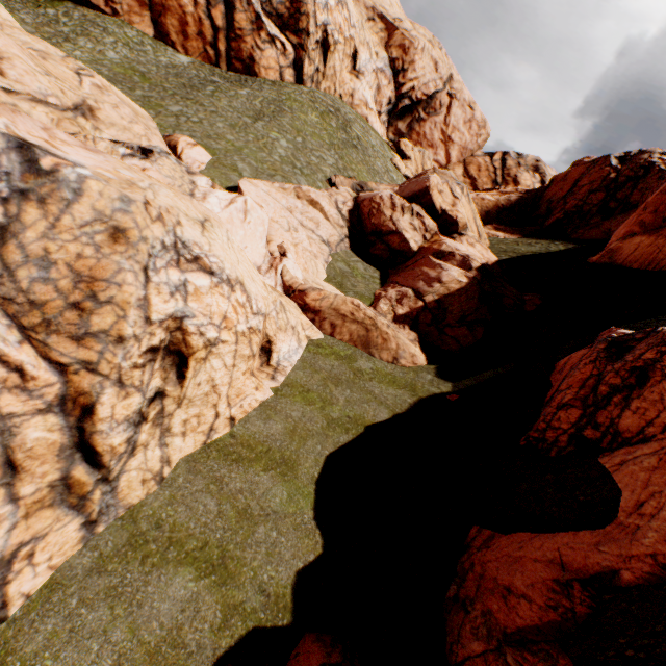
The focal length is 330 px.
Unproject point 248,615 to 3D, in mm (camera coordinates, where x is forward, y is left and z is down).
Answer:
(7465, 1901, 6333)

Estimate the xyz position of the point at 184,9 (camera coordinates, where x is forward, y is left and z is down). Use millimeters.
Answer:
(33406, 14876, -32415)

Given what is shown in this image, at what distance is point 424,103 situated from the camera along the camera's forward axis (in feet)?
197

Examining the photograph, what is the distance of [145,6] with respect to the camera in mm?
32469

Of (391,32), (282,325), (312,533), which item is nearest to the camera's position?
(312,533)

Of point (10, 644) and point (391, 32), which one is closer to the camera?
point (10, 644)

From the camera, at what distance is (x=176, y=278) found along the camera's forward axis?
26.9ft

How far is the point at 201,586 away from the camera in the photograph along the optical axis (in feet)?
25.1

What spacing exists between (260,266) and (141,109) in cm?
1671

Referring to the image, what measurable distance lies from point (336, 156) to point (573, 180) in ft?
93.0

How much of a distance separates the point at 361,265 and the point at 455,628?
19.7 meters

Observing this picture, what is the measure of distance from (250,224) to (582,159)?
157ft

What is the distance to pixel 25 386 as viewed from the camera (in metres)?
6.25

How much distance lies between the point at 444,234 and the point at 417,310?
36.5 feet

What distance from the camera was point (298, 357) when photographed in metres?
14.3

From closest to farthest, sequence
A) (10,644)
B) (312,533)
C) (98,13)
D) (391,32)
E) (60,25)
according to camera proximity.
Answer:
(10,644) < (312,533) < (60,25) < (98,13) < (391,32)

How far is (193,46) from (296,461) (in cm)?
4444

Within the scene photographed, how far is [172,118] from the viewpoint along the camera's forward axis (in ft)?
82.1

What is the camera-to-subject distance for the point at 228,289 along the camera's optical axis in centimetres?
980

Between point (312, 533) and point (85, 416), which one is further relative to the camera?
point (312, 533)

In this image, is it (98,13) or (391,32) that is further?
(391,32)

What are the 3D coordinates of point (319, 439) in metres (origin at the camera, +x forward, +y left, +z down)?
(11.54, 0.45, 3.70)

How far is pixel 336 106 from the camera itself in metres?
41.6
